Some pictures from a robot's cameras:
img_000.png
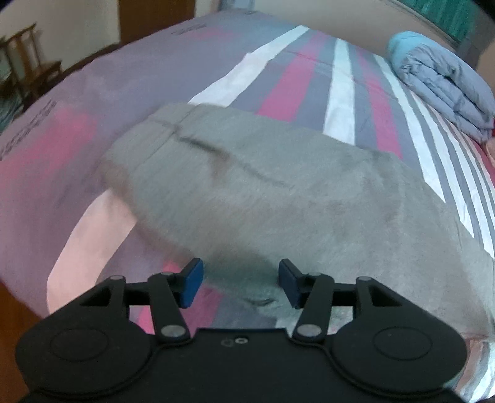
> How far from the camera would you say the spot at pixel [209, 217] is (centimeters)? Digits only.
19.3
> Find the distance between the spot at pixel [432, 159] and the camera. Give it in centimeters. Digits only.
33.7
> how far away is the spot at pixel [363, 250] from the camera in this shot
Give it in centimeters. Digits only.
20.3
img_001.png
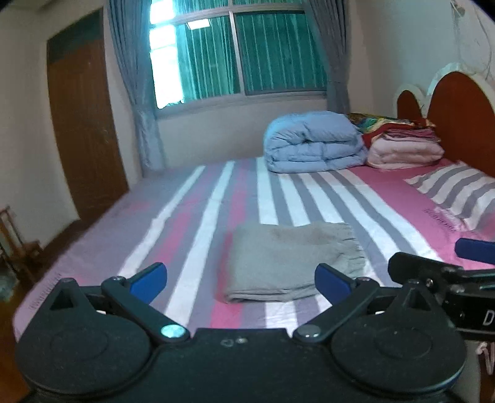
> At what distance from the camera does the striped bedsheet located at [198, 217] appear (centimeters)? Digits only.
88.3
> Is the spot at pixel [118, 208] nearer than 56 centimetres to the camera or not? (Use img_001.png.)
No
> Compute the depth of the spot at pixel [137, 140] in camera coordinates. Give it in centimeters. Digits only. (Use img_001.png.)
194.4
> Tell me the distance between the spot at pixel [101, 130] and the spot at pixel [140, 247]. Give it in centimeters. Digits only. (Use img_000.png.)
18.5
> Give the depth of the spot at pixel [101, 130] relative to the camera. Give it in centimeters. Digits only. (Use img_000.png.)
25.2
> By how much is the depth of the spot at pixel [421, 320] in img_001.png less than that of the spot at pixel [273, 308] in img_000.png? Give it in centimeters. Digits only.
11.1
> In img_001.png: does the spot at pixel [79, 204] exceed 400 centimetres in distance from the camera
No
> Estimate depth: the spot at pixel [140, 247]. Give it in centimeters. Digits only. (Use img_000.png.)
17.9
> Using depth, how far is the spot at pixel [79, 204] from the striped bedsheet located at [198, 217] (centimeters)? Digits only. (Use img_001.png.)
196.4
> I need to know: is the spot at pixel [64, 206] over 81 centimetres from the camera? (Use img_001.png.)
Yes
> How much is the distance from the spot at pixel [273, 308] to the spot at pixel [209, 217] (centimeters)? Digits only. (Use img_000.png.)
9.1
